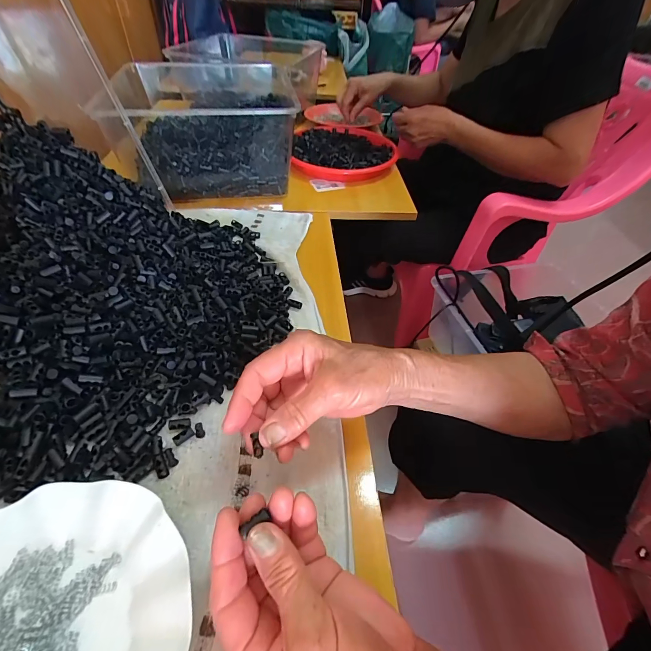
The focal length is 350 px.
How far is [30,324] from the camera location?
0.302 m

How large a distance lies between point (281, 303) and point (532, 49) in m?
0.611

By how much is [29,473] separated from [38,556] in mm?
61

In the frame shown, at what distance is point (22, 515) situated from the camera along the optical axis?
0.250 metres

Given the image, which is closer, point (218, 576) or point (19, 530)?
point (218, 576)

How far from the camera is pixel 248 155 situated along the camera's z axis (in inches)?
22.88

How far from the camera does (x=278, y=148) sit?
57.3 cm

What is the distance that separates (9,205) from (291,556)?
1.568ft

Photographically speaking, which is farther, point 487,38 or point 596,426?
point 487,38

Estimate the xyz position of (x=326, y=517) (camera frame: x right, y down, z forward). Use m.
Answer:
(0.001, 0.154, 0.276)

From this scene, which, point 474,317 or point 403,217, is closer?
point 403,217

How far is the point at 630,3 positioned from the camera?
1.569 ft

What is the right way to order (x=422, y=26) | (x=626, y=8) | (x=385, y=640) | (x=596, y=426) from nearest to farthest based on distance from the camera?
(x=385, y=640), (x=596, y=426), (x=626, y=8), (x=422, y=26)

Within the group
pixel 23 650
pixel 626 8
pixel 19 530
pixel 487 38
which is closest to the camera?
pixel 23 650

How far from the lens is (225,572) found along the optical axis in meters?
0.191

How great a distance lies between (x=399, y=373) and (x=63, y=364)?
0.294m

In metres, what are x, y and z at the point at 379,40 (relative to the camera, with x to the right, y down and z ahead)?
(0.238, -1.254, 1.520)

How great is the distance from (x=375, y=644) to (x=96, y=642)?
0.180m

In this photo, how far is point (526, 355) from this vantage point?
1.169ft

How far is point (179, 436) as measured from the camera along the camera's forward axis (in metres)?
0.307

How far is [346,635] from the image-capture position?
0.549 ft

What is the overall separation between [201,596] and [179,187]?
544mm

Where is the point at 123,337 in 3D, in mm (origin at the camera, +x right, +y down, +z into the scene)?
(-201, 12, 344)
